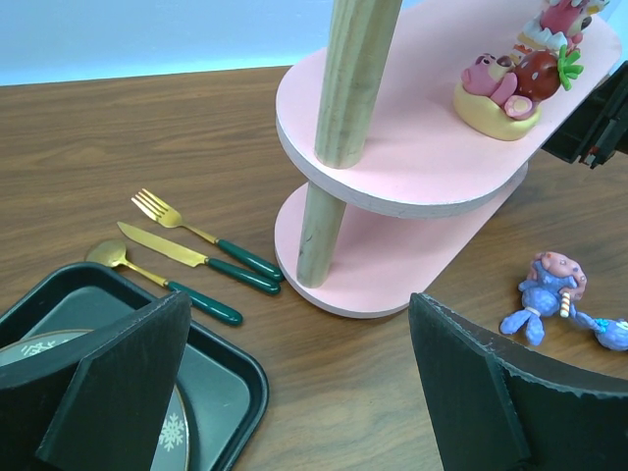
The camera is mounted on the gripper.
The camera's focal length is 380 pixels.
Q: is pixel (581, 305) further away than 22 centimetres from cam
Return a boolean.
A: true
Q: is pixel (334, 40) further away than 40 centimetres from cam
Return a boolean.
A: false
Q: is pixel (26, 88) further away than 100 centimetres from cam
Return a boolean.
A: false
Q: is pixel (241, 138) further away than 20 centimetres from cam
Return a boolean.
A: true
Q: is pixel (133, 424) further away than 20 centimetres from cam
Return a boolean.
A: false
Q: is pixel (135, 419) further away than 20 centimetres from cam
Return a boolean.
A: false
